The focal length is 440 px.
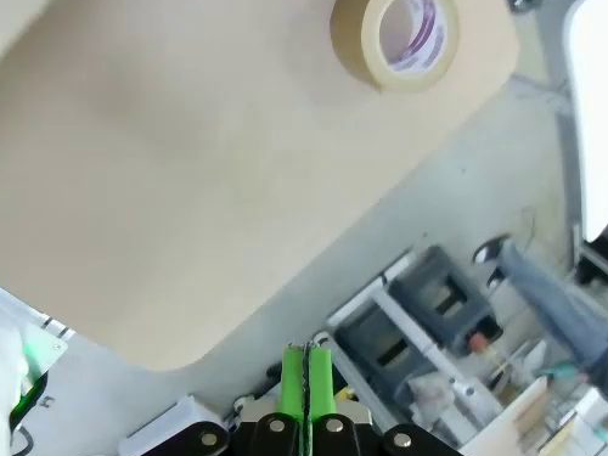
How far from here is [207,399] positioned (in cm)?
189.0

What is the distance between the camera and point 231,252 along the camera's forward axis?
44.2cm

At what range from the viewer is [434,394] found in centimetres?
191.2

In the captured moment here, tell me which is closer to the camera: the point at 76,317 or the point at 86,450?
the point at 76,317

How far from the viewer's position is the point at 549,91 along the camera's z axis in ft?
2.605

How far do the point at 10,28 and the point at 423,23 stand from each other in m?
0.358

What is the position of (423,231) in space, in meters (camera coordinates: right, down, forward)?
(0.555, 0.013, 1.997)

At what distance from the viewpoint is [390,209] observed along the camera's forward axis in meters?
1.826

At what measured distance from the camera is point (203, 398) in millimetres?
1873

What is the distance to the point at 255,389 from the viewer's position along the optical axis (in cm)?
200.4

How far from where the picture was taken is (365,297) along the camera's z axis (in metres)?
1.963

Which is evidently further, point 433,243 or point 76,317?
point 433,243

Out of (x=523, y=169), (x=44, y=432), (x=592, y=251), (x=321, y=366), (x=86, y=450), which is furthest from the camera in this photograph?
(x=592, y=251)

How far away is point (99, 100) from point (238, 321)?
289 millimetres

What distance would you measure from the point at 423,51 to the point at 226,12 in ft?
0.615

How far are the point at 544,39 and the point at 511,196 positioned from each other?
2.792 feet

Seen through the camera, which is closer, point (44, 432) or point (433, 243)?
point (44, 432)

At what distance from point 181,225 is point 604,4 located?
2.376ft

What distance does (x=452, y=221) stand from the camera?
205.7 cm

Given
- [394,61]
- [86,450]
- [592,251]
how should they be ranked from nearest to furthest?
1. [394,61]
2. [86,450]
3. [592,251]

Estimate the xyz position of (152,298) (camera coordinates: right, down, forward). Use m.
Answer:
(-0.153, 0.070, 0.424)

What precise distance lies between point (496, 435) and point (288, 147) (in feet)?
4.881

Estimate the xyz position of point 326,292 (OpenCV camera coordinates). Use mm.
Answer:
(98, 276, 1888)
